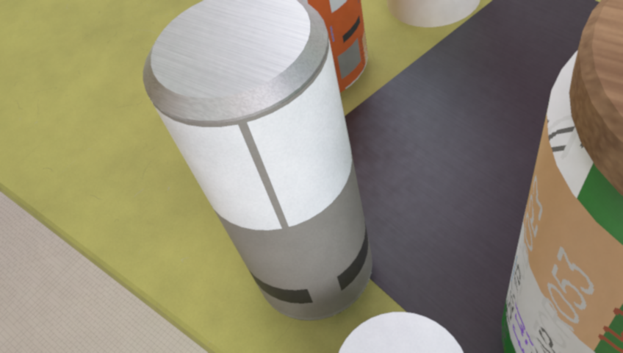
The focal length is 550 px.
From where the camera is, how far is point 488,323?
0.226 m

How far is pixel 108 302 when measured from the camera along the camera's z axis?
1.354 meters

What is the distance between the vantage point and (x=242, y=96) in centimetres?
13.7

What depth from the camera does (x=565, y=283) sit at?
13.2 cm

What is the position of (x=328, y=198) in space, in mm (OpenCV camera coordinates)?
(5, 7, 178)

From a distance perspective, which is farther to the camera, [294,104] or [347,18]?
[347,18]

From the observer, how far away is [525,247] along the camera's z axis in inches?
6.15

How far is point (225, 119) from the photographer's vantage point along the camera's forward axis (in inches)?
5.43

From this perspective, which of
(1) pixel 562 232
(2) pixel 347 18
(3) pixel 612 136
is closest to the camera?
(3) pixel 612 136

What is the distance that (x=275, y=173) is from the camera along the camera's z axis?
15.7 cm

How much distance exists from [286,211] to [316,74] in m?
0.047

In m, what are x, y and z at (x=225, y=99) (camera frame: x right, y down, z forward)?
(-0.021, -0.019, 0.137)

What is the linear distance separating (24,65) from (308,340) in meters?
0.304

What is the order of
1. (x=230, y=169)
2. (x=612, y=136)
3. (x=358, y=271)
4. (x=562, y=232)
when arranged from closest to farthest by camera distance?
1. (x=612, y=136)
2. (x=562, y=232)
3. (x=230, y=169)
4. (x=358, y=271)

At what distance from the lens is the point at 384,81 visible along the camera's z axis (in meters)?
0.323

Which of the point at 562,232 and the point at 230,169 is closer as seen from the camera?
the point at 562,232

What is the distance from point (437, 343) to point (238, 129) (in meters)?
0.099

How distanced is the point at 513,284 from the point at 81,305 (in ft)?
4.489

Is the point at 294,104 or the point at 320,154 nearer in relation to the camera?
the point at 294,104

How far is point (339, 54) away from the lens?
296 mm

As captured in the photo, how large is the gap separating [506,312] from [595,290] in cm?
8.4

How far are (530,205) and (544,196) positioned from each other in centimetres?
1.9

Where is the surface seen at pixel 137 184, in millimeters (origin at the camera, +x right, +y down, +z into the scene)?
(-97, 5, 309)
